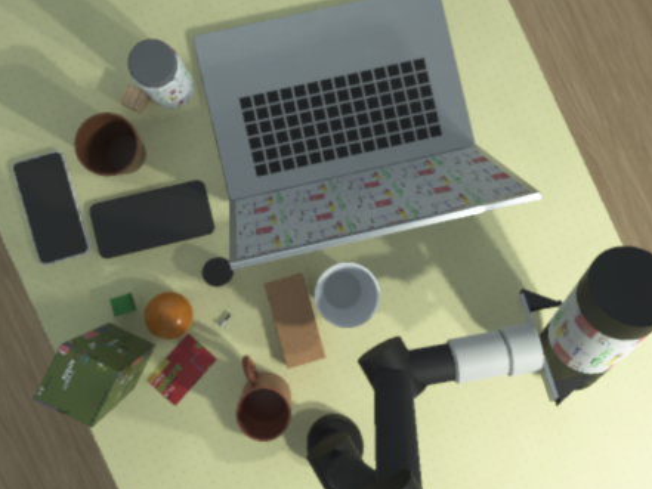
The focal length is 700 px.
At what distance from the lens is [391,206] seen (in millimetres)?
814

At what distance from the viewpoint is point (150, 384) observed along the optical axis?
37.68 inches

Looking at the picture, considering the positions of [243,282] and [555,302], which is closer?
[555,302]

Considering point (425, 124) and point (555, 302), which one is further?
point (425, 124)

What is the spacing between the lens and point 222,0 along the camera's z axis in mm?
959

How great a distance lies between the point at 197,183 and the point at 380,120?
26.7 centimetres

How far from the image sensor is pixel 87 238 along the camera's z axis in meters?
0.947

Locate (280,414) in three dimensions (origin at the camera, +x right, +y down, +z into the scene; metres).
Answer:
(-0.063, 0.233, 0.962)

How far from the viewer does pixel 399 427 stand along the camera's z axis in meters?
0.709

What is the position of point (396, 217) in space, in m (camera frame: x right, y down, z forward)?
(0.080, -0.030, 0.778)

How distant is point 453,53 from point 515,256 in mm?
297

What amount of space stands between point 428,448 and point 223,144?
1.664 ft

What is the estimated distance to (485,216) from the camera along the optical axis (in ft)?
3.207

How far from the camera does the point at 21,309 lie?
69.19 inches

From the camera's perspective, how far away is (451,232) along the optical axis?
975 millimetres

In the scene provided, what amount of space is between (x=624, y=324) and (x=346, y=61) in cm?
50.6
